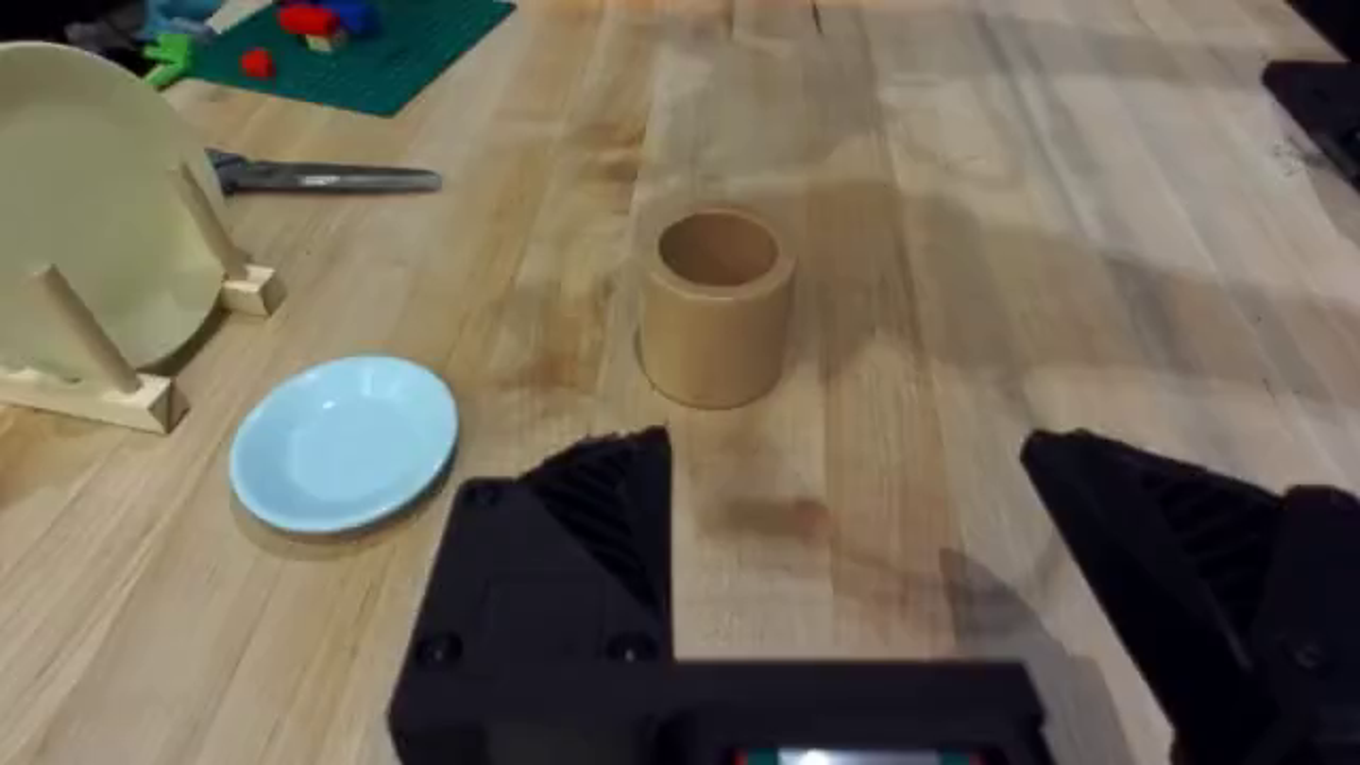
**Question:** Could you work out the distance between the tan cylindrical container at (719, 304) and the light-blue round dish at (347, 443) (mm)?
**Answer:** 146 millimeters

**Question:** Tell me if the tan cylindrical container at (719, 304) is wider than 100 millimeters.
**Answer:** no

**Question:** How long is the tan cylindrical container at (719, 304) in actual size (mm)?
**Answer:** 78 millimeters

